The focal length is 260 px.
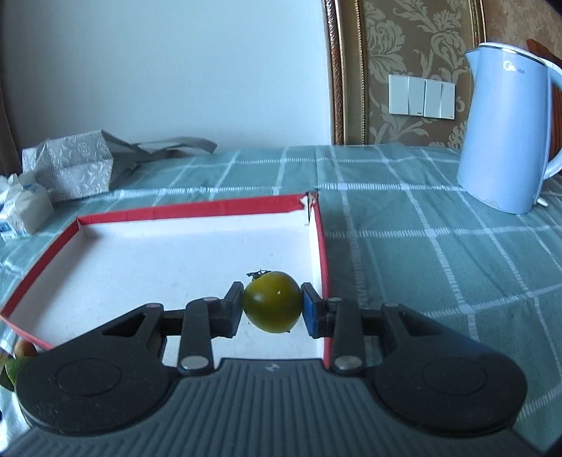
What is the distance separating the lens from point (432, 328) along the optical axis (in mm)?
66

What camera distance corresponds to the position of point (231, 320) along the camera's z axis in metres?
0.09

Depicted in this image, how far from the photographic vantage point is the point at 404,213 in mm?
276

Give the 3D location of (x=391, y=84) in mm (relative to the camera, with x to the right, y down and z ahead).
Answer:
(253, -292, 452)

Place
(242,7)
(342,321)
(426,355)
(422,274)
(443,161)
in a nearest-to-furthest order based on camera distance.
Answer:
(426,355) → (342,321) → (422,274) → (443,161) → (242,7)

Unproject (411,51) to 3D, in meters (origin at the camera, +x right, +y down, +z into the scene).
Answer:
(0.297, -0.363, 0.406)

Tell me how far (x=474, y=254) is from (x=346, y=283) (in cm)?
14.6

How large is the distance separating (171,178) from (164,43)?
15.83 inches

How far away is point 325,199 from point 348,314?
0.24 metres

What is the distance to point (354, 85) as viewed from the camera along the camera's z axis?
46.5cm

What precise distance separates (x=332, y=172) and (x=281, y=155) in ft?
0.37

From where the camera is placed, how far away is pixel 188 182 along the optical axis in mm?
404

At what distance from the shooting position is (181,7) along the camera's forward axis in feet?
1.48

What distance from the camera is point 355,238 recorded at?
0.25 meters

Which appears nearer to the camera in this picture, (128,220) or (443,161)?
(128,220)

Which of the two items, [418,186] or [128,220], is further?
[418,186]

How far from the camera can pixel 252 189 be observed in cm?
35.9

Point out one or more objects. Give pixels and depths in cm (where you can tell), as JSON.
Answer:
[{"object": "red box", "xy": [197, 207], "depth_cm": 27.6}, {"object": "blue kettle", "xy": [506, 129]}]
